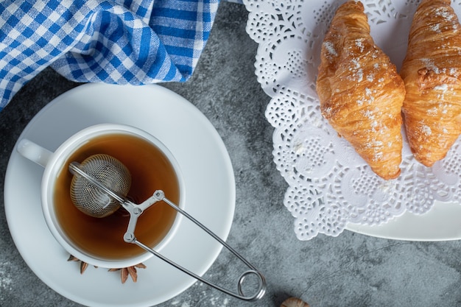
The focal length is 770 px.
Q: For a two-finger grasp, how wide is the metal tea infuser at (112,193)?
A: Close to 39 millimeters.
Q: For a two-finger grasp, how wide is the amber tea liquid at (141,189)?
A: Close to 82 millimeters.
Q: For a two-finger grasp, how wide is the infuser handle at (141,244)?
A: Close to 32 millimeters.
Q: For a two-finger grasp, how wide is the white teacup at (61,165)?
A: Close to 88 millimeters.
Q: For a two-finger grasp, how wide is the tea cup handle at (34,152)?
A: Close to 10 millimeters.
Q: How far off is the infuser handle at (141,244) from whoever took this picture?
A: Its depth is about 478 millimeters.
